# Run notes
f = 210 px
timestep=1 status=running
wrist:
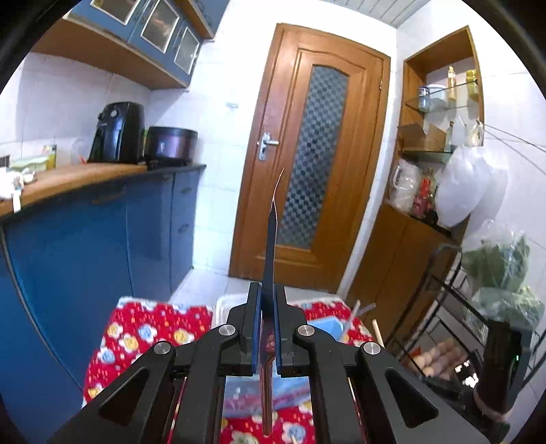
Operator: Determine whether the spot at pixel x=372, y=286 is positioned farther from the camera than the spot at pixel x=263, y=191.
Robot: no
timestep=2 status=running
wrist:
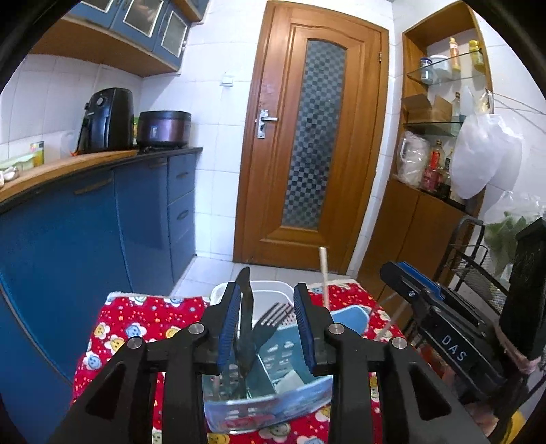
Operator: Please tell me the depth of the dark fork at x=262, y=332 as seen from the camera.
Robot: Looks like 17.3cm.
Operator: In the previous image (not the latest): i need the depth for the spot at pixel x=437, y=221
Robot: Roughly 78.8cm.
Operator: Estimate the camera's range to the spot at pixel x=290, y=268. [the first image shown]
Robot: About 153.3cm.
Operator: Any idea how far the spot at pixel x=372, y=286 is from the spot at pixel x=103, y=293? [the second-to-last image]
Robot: Around 134.7cm, point to point.
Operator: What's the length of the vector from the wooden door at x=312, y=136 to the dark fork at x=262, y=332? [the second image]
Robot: Just about 123.9cm.
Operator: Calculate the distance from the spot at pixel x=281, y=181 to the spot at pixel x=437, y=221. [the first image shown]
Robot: Roughly 96.3cm in a straight line.
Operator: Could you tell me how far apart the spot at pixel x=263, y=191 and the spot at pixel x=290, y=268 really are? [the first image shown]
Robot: Roughly 59.1cm in a straight line.
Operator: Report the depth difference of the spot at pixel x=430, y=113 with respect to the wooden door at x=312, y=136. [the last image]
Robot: Around -47.2cm, I think.
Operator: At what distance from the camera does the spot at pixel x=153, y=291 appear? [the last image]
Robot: 88.9cm or so.
